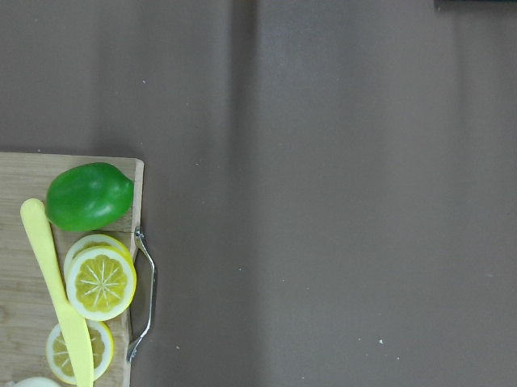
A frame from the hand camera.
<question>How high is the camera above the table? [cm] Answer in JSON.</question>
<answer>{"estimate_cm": 33.2}</answer>
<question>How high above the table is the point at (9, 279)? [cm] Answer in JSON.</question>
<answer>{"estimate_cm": 1.7}</answer>
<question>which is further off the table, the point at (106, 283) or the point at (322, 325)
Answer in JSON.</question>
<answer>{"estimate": "point at (106, 283)"}</answer>
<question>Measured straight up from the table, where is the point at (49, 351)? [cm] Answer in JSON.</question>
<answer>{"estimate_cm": 2.0}</answer>
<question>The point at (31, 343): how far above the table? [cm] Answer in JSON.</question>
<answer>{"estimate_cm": 1.7}</answer>
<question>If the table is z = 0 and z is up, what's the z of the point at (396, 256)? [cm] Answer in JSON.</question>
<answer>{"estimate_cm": 0.0}</answer>
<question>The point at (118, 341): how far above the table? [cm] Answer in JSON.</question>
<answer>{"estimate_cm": 1.6}</answer>
